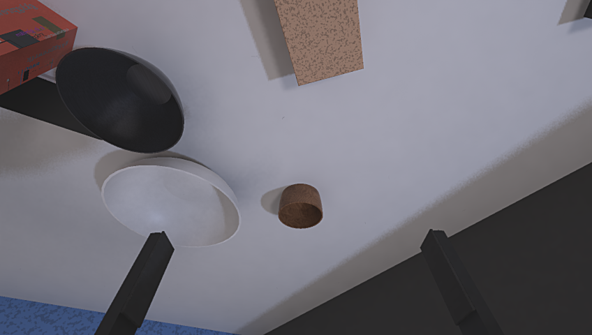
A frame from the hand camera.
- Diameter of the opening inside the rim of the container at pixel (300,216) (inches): 2.7 inches
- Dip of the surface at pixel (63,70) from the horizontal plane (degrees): 74 deg
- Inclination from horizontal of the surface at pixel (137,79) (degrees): 0 deg
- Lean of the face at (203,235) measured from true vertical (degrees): 25 deg
